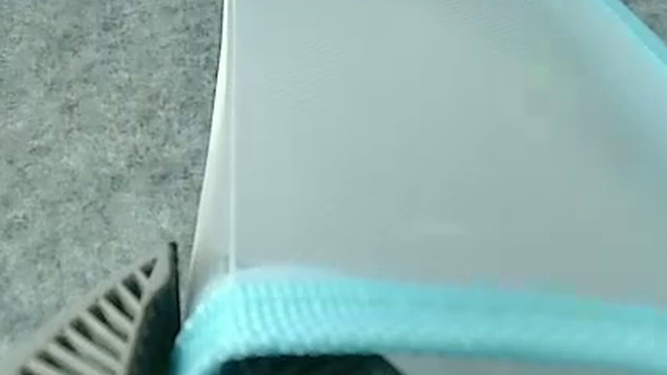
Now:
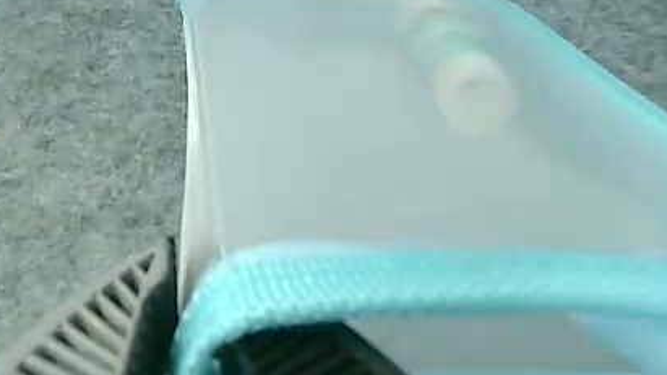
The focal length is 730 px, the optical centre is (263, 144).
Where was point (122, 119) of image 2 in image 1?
[142, 77]
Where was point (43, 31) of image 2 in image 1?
out of view
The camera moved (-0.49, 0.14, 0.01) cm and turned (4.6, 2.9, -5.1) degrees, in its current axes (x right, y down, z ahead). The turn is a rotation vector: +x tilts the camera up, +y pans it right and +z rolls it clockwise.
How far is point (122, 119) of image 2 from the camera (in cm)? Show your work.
In image 1: (142, 77)
Lens distortion: small
Without the rotation = (142, 77) rotated by (-4.6, -2.9, 5.1) degrees = (108, 123)
Parallax in x = 108 − 122 = -14 px
Pixels from centre = 108 − 263 = -155 px
Depth = (focal length × move right − pixels from centre × move ahead) ÷ parallax = (730 × (-0.49) − (-155) × 0.01) ÷ (-14) = (-357.7 − (-1.55)) ÷ (-14) = -356.15 ÷ (-14) = 25.4 cm
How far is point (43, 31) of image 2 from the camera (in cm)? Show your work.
In image 1: out of view, so can't triangulate
Estimated depth ≈ 26.9 cm
